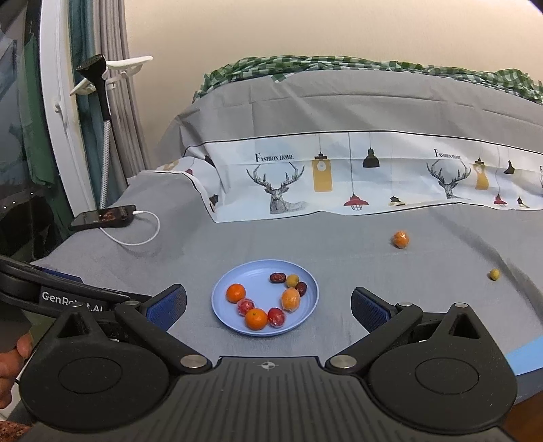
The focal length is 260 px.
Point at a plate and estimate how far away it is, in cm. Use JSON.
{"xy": [253, 273], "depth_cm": 52.9}
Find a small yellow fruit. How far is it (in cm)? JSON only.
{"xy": [293, 279], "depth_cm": 48.7}
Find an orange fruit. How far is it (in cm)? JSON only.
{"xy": [255, 318], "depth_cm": 39.8}
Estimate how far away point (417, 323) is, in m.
0.075
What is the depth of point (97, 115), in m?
0.768
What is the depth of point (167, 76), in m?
0.933
